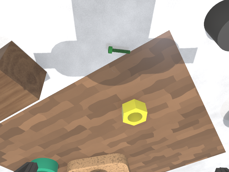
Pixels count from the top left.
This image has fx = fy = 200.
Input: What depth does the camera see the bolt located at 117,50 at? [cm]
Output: ~21.7 centimeters
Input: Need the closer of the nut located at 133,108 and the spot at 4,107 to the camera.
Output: the spot at 4,107
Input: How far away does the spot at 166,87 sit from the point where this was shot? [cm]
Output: ~26.6 centimeters
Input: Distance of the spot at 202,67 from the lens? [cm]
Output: ~24.9 centimeters
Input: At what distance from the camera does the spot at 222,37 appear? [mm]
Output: ~185 millimeters
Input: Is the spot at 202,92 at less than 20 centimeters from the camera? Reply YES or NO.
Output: NO
